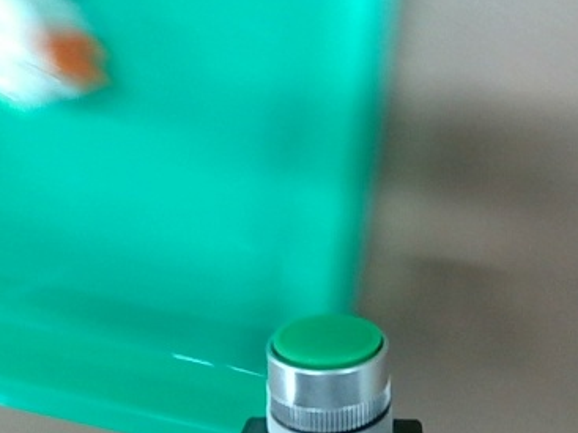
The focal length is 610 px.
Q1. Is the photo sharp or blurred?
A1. Most of it is blurred, though the silver cylinder at the bottom is fairly sharp.

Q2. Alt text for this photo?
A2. A blurry wrist-camera view of a green tray on a greyish-brown surface, with a green-topped silver cylinder at the bottom edge.

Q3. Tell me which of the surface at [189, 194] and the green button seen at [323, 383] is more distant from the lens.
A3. surface at [189, 194]

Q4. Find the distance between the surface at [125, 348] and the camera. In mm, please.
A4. 308

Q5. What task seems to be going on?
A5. Possibly moving an item into or out of a tray

